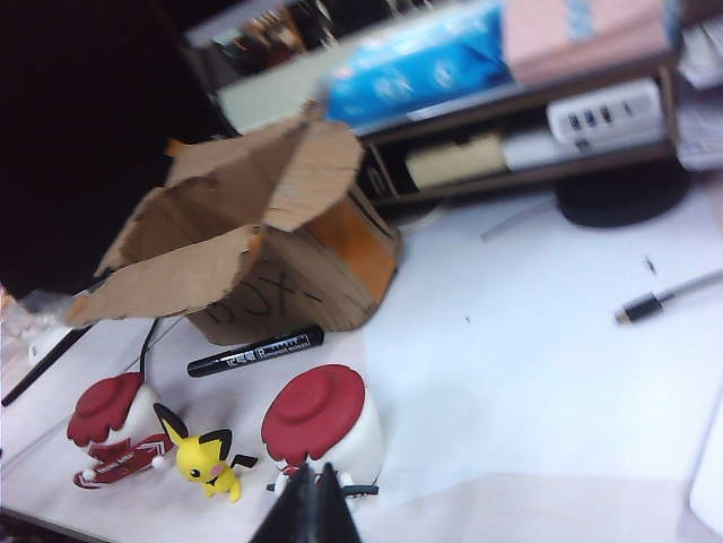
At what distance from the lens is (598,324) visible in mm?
335

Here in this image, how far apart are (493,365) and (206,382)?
27.3 centimetres

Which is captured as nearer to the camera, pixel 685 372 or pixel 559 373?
pixel 685 372

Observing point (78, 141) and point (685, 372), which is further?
point (78, 141)

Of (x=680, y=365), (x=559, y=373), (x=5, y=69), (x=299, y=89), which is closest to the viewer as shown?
(x=680, y=365)

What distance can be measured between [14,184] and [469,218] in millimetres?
544

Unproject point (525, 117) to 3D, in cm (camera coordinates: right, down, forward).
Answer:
(14.2, -13.8, 46.5)

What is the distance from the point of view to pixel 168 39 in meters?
0.58

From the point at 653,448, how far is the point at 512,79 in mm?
284

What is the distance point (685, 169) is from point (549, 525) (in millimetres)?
297

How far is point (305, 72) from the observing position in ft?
2.48

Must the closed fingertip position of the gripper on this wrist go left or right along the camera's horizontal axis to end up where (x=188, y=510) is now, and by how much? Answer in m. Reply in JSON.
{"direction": "left", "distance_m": 0.117}

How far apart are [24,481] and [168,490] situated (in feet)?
0.66

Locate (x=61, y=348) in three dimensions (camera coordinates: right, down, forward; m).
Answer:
(-0.409, 0.105, 0.689)

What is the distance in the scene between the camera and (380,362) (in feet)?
1.30

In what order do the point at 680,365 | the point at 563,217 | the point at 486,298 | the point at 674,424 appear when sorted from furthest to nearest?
the point at 563,217 → the point at 486,298 → the point at 680,365 → the point at 674,424

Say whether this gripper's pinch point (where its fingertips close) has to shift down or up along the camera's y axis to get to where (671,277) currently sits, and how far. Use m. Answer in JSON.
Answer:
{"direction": "up", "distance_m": 0.032}

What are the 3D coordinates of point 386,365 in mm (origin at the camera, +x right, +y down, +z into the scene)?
(14, 73, 390)

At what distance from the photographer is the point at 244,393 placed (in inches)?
17.38

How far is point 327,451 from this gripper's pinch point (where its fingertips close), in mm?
187

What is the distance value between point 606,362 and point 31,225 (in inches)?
26.59

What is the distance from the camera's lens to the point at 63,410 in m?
0.56

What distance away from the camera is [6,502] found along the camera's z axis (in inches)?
18.27

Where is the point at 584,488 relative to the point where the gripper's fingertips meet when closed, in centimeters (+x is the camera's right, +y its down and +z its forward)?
(11.7, 7.1, 16.1)

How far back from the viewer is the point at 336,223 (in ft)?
1.35

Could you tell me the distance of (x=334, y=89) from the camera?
503mm

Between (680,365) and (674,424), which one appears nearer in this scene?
(674,424)
